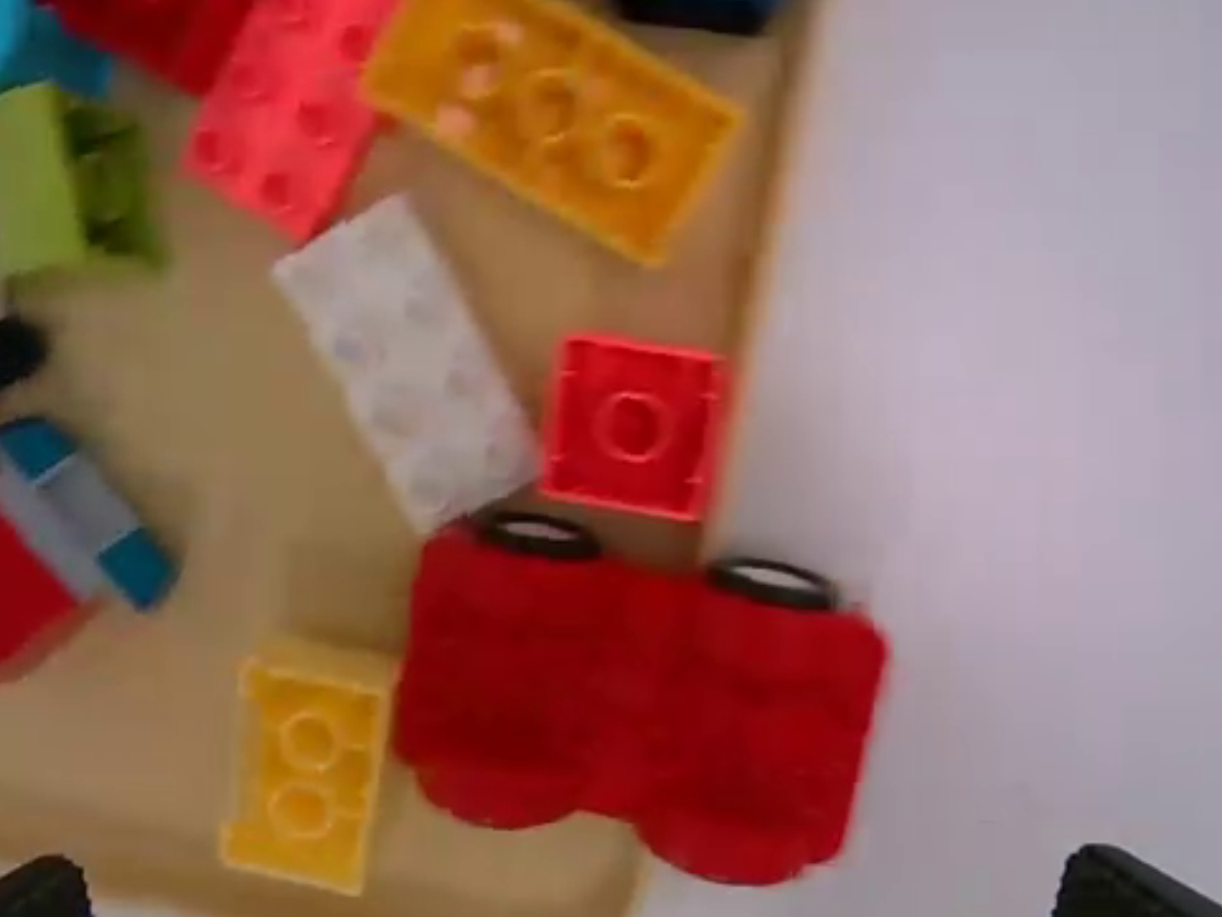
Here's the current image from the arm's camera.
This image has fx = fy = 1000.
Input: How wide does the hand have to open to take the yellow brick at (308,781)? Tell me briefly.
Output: That'd be about 0.032 m.
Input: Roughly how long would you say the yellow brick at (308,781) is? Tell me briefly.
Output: Somewhere around 0.052 m.
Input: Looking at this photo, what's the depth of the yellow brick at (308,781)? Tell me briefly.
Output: Its depth is about 0.212 m.
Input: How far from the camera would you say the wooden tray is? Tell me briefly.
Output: The camera is 0.238 m from the wooden tray.
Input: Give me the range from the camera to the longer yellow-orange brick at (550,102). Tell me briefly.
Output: It's roughly 0.181 m from the lens.
